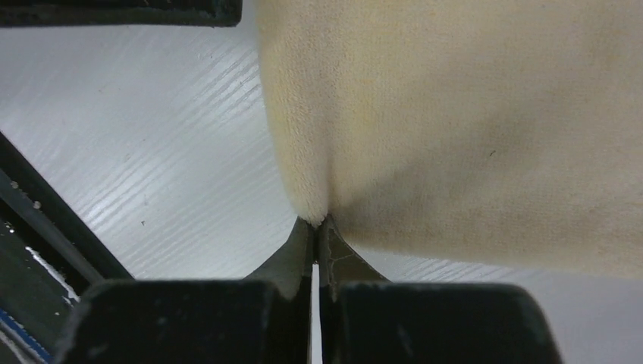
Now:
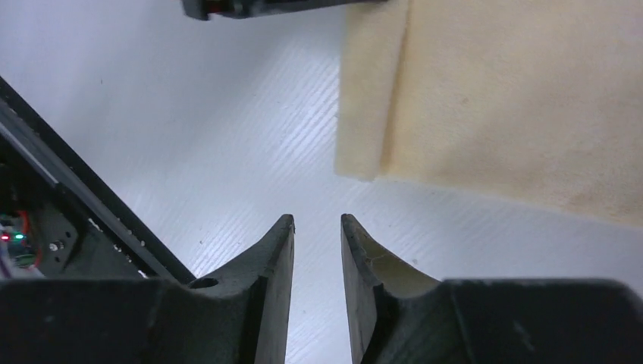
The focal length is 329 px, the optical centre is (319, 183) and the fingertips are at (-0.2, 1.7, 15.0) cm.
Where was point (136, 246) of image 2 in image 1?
[26, 210]
